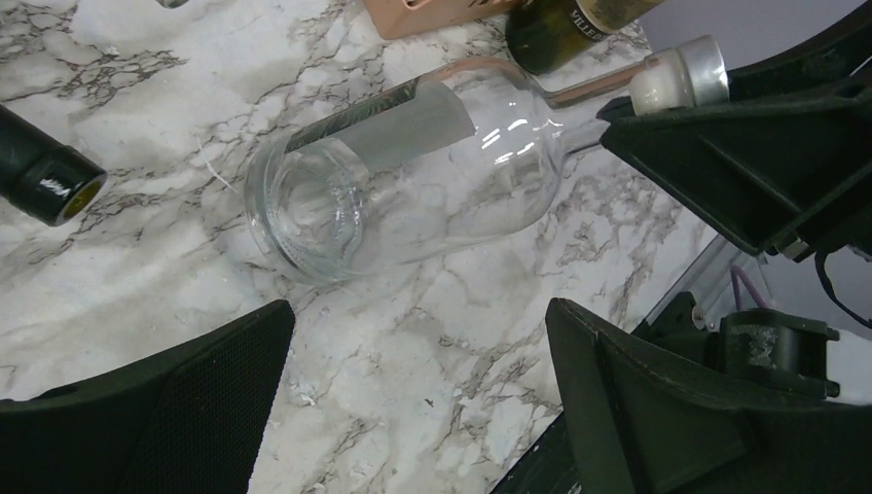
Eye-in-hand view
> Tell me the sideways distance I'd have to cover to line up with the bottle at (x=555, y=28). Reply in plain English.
My estimate is 113 mm right.
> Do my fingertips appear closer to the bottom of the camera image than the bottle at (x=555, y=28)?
Yes.
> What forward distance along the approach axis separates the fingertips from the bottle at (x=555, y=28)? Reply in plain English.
The bottle at (x=555, y=28) is 324 mm ahead.
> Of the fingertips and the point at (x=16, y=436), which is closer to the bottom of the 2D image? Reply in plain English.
The point at (x=16, y=436) is closer to the bottom edge than the fingertips.
